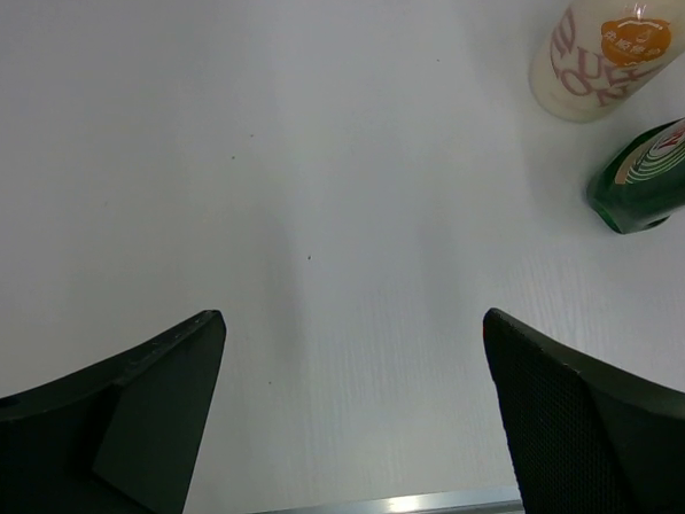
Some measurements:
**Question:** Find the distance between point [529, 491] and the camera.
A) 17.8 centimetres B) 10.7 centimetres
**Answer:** B

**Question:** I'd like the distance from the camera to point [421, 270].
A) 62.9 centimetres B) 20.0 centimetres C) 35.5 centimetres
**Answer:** C

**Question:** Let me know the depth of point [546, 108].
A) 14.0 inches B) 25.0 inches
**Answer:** A

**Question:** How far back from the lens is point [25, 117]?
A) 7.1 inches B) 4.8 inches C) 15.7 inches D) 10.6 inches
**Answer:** C

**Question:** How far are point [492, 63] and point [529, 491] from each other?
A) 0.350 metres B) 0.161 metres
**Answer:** A

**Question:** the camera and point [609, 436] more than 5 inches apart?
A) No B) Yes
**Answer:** A

